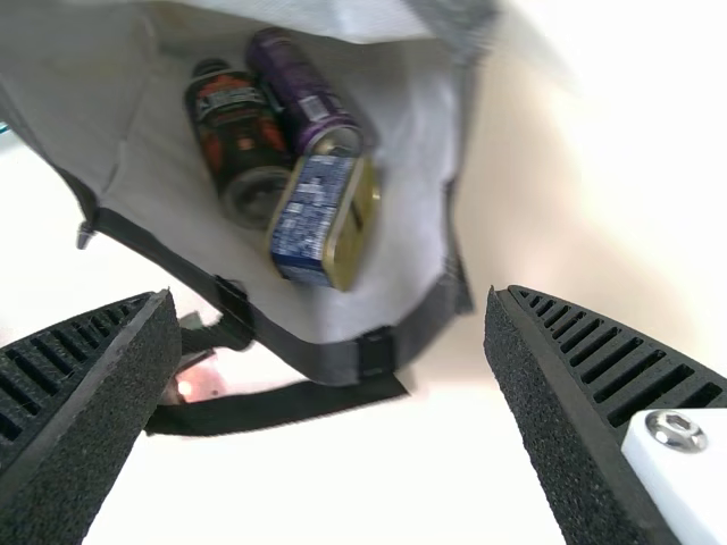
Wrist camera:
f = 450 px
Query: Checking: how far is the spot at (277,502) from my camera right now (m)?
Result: about 0.263 metres
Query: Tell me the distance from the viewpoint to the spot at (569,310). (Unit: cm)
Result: about 9.7 centimetres
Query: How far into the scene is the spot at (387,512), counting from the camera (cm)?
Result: about 25.4 centimetres
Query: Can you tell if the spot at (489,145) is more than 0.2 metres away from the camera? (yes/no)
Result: yes
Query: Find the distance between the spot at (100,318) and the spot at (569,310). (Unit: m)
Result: about 0.102 metres
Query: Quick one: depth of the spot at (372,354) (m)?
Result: about 0.290 metres
